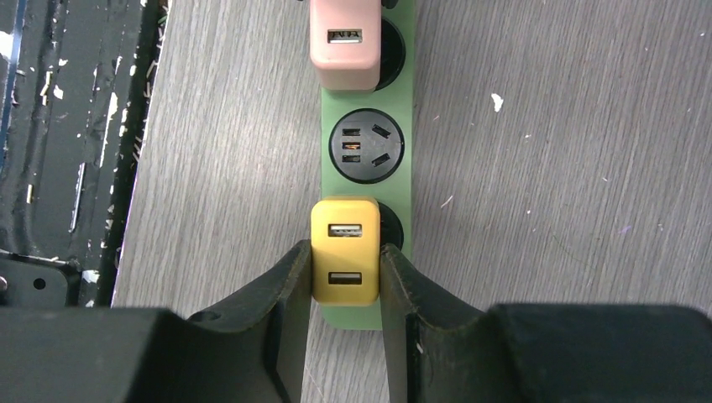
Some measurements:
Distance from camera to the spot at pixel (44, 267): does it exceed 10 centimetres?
yes
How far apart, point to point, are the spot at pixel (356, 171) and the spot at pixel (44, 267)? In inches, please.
6.9 inches
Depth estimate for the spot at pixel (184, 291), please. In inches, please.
8.2 inches
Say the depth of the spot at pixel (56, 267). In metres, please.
0.197 metres
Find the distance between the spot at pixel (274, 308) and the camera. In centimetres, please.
8.2 centimetres
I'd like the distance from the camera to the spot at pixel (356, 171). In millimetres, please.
175 millimetres
